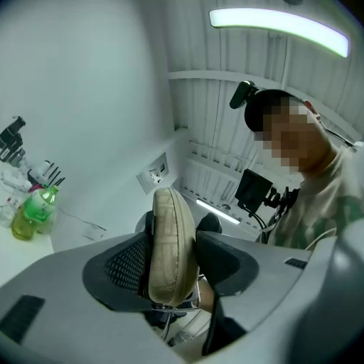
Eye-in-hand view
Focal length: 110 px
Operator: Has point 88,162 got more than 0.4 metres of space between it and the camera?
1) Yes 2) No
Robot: 1
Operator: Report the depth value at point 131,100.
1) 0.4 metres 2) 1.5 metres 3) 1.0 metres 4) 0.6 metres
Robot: 3
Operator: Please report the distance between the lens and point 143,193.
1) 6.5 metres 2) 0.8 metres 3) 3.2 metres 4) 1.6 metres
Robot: 4
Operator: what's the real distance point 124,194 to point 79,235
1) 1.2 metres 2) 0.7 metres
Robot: 2
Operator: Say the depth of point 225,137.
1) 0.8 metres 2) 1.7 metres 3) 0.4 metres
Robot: 2
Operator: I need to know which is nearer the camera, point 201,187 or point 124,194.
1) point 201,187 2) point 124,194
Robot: 2
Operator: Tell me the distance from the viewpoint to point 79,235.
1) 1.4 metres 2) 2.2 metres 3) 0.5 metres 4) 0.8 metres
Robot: 4
